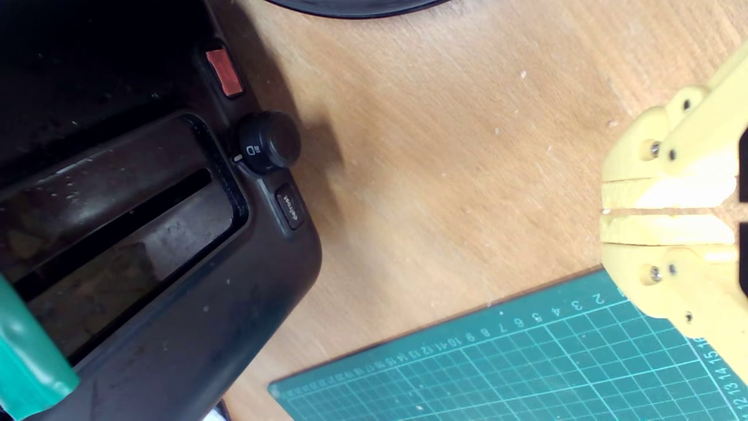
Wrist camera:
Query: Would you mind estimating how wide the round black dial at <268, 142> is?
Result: ~3.7 centimeters.
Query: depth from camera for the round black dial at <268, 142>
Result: ~25.0 centimeters.
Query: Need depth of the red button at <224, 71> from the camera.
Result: ~26.2 centimeters.
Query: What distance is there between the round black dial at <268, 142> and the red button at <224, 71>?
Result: ~5.4 centimeters.
